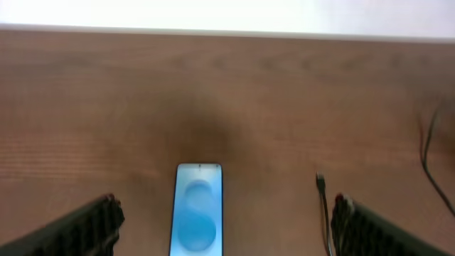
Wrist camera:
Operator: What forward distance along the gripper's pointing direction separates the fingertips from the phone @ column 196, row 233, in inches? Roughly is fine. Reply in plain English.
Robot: Looking down the gripper's axis, the fingertips are behind the phone @ column 196, row 233 by 6 inches.
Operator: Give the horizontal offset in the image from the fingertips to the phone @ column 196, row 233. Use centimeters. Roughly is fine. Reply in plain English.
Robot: The sideways correction needed to align the end effector with the phone @ column 196, row 233 is 5 centimeters to the left.
